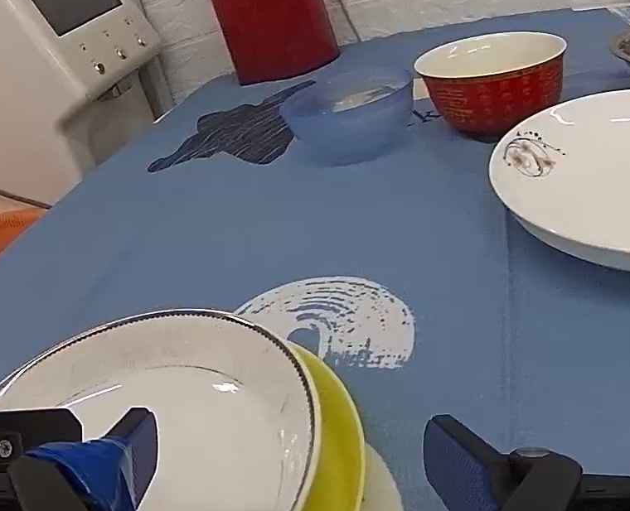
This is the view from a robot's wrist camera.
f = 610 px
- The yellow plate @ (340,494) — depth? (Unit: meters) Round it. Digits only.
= 0.18
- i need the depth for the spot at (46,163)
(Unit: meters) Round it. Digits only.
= 0.77
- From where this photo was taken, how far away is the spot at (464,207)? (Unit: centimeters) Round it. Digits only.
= 34
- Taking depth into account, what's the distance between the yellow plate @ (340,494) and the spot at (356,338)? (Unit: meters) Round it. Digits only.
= 0.10
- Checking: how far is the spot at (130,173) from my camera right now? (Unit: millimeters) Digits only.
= 586
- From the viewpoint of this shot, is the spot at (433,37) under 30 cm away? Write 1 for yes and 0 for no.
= 0
